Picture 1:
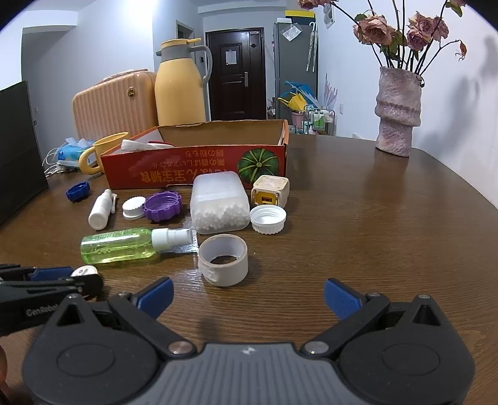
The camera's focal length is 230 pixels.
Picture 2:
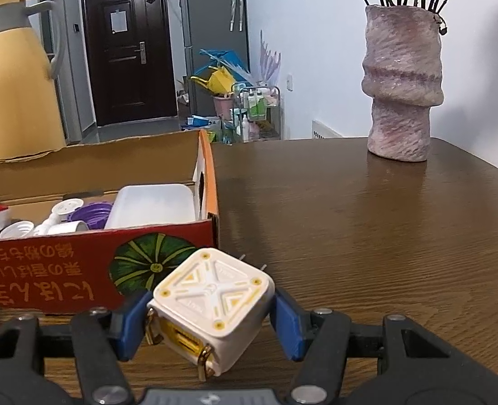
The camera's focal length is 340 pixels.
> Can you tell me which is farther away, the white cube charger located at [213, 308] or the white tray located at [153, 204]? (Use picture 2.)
The white tray is farther.
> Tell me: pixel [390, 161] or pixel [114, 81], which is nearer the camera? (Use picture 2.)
Pixel [390, 161] is closer.
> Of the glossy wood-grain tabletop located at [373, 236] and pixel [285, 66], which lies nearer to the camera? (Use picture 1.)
The glossy wood-grain tabletop located at [373, 236] is the nearer one.
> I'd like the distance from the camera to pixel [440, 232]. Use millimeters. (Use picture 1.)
Somewhere near 243mm.
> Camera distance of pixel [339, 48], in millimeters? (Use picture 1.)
Depth: 1416mm.
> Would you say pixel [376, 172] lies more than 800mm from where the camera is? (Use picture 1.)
nope
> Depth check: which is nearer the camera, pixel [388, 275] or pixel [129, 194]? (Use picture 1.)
That's pixel [388, 275].
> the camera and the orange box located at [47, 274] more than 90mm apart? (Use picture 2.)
yep
